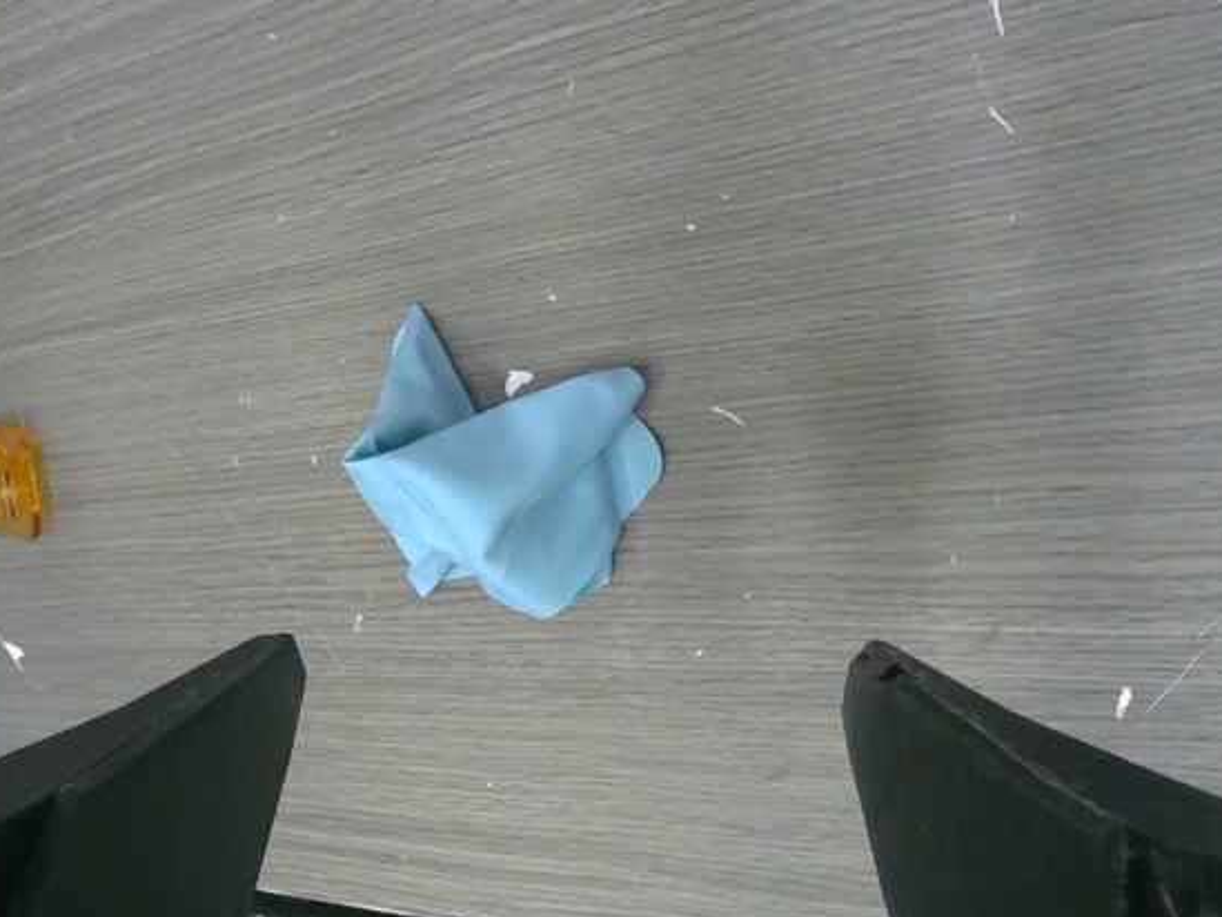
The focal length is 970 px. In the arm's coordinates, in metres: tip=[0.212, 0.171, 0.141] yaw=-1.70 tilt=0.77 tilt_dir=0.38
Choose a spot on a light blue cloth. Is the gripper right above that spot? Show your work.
Light blue cloth: pixel (506, 490)
Spot straight below the gripper: (773, 517)
Offset right in the image ≈ -0.064 m
Offset up in the image ≈ 0.009 m
Image right, in the arm's axes = (cos(yaw), sin(yaw)) = (cos(-1.70), sin(-1.70)) = (-0.129, -0.992)
Image up, in the arm's axes = (-sin(yaw), cos(yaw)) = (0.992, -0.129)
Move = offset right * image right + offset up * image up = -0.064 * (-0.129, -0.992) + 0.009 * (0.992, -0.129) = (0.017, 0.062) m
Goal = tip + move = (0.212, 0.171) + (0.017, 0.062) = (0.229, 0.233) m
Length of the move = sqrt(0.017^2 + 0.062^2) = 0.064 m
Lined up (within 0.02 m)? 0.064 >= 0.02, so no
